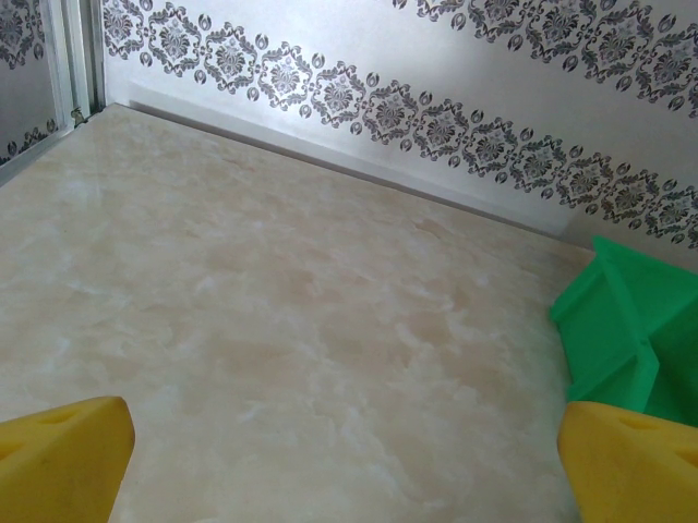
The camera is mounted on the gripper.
How far off are the gripper fingertips from the green bin @ (627, 316)?

28.8cm

